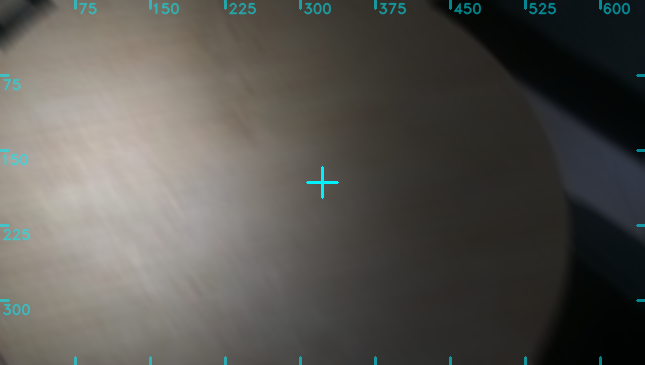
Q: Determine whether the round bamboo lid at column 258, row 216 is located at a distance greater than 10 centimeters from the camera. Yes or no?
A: No.
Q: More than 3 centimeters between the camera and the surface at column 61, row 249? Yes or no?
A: Yes.
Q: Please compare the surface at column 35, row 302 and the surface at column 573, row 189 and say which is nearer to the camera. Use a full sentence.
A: When the surface at column 35, row 302 and the surface at column 573, row 189 are compared by distance to the camera, the closer is the surface at column 35, row 302.
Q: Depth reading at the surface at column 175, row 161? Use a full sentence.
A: Relative to the camera, the surface at column 175, row 161 sits at a depth of 7.7 centimeters.
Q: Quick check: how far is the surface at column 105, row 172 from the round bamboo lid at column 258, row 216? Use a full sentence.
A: The distance from the surface at column 105, row 172 to the round bamboo lid at column 258, row 216 is 1.7 centimeters.
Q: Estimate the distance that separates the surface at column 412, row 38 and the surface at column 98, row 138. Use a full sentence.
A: A string stretched from the surface at column 412, row 38 to the surface at column 98, row 138 would measure 4.1 centimeters.
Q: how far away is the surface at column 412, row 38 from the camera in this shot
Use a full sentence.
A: The surface at column 412, row 38 is at a depth of 9.3 centimeters.
